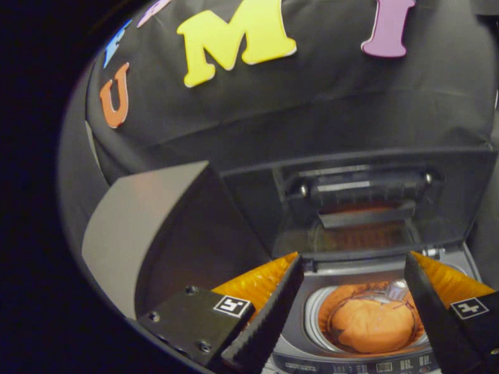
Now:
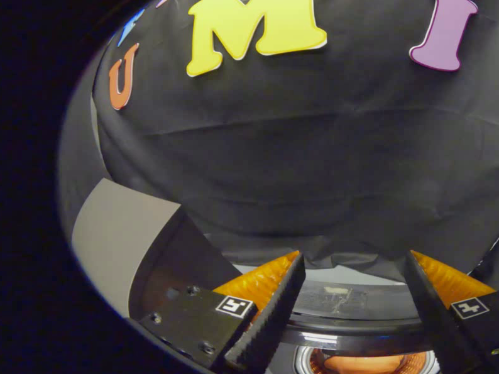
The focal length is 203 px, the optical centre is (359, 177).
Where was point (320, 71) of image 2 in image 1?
[295, 72]
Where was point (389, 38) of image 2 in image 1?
[344, 38]
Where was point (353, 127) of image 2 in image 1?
[327, 112]
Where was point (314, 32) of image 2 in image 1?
[286, 41]
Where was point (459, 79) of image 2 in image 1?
[408, 62]
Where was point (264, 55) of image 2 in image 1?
[249, 63]
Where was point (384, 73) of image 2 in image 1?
[344, 67]
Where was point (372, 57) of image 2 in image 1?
[333, 55]
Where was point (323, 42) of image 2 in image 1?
[294, 49]
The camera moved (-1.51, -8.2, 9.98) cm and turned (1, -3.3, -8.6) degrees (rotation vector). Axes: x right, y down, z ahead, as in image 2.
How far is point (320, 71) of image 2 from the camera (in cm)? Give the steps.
Same point in image 1: (295, 72)
Lens distortion: too large to triangulate
Estimated depth: about 36.0 cm
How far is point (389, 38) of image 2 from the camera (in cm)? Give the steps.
Same point in image 1: (344, 38)
Lens distortion: too large to triangulate
Estimated depth: about 31.0 cm
